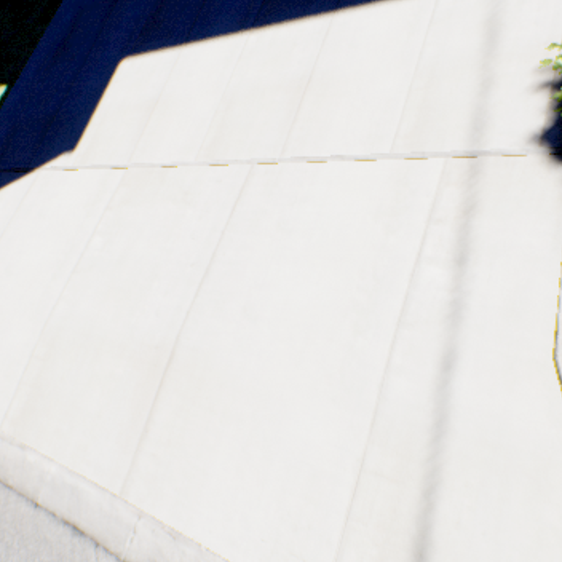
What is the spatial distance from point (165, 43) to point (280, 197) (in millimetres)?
3984

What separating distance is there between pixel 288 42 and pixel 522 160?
3363mm

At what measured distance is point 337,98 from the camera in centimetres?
491

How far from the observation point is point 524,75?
371 cm

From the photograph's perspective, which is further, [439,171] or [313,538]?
[439,171]

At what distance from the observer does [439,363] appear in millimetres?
3228

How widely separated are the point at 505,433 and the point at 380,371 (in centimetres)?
93

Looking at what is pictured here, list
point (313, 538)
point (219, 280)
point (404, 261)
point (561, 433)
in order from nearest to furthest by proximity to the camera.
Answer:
point (561, 433) < point (313, 538) < point (404, 261) < point (219, 280)

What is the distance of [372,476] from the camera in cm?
325

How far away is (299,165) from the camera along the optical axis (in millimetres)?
4867

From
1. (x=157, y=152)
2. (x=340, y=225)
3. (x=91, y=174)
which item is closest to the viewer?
(x=340, y=225)

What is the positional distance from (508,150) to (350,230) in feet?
4.52

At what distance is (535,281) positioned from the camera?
3045 mm

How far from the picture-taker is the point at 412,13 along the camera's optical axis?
4.74 meters

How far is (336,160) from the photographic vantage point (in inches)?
181

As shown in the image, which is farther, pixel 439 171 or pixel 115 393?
pixel 115 393

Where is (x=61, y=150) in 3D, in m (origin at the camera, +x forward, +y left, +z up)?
(7.98, 3.05, 1.88)

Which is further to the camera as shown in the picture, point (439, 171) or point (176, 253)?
point (176, 253)

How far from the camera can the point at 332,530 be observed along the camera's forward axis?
3.29 metres

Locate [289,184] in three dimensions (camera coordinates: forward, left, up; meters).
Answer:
(4.83, -0.11, 0.91)

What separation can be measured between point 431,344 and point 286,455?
51.9 inches

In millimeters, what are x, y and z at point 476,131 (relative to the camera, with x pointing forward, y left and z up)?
(3788, -1542, 1179)

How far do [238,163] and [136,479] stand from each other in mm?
3075
